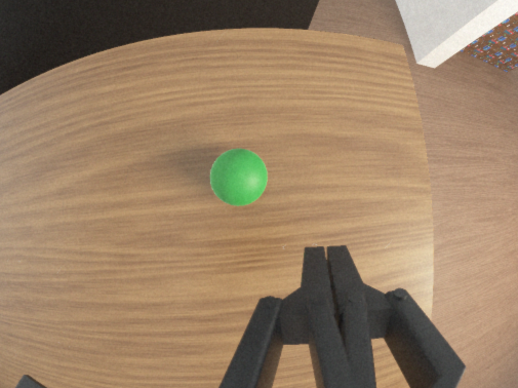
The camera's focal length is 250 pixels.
To point right at the ball, I need to shift 5.1 cm to the left and 2.1 cm up.
The distance from the camera to the ball is 16.2 cm.
The gap between the jaw tips and point (151, 71) is about 22.9 cm.
Projected onto the approach axis, the distance from the fingertips to point (299, 269) comes to 8.3 cm.
Along the tool axis, point (216, 263) sits beyond the tool tip by 7.3 cm.
Horizontally, point (216, 263) is offset from the gripper to the left.
Point (299, 269) lies to the gripper's left.
